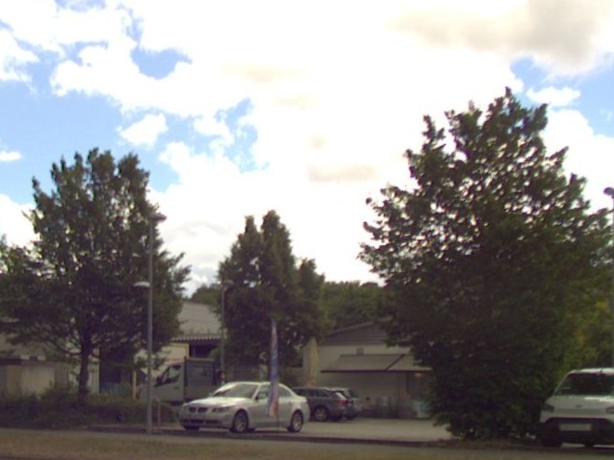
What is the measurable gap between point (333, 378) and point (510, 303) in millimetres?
28871

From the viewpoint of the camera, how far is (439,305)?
23.0 m

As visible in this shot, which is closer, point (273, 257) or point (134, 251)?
point (134, 251)

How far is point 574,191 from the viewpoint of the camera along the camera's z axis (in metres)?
23.5

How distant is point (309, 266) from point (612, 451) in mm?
29096

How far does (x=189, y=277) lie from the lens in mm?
31548

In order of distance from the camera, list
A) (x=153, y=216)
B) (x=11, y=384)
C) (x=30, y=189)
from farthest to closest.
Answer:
(x=11, y=384)
(x=30, y=189)
(x=153, y=216)

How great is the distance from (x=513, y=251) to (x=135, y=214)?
13.1 meters

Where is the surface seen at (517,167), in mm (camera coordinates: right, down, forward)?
(4639, -1291, 23006)

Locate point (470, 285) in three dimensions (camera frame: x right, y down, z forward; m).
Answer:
(3.64, 1.30, 22.67)

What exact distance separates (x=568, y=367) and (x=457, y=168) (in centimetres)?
519

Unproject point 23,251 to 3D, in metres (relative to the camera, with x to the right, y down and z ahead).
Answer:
(-8.92, 0.55, 28.64)

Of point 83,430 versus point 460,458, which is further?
point 83,430

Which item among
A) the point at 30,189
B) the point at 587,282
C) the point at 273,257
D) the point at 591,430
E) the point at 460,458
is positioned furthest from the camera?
the point at 273,257

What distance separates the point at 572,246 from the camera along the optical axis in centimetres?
2206

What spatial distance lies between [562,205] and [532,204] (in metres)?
1.55

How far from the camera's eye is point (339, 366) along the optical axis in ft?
160

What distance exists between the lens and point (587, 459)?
1868 centimetres

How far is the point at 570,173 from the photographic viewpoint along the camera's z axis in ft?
81.8

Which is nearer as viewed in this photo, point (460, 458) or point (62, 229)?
point (460, 458)

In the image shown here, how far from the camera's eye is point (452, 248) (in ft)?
69.1

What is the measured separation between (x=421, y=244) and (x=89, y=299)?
395 inches

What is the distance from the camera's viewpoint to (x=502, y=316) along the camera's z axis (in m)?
21.8
